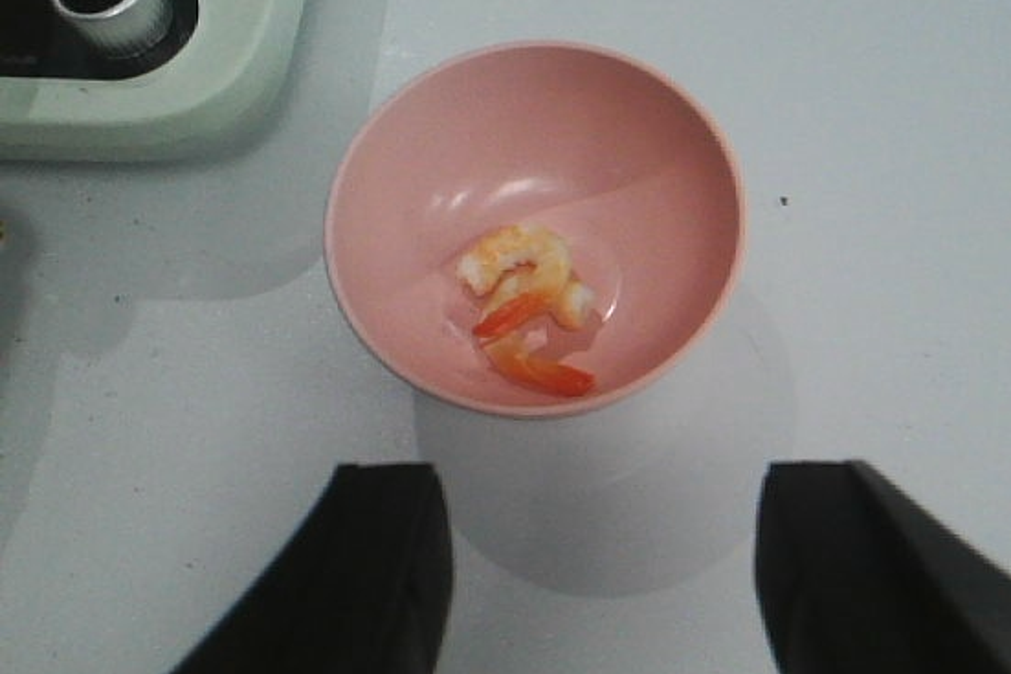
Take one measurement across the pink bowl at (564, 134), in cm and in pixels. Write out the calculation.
Real size: about 13.2 cm
Edges: (325, 229), (742, 229)
Apparent size = 742 - 325 = 417 px
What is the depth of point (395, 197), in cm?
31.6
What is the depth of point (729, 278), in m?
0.275
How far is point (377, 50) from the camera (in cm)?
39.1
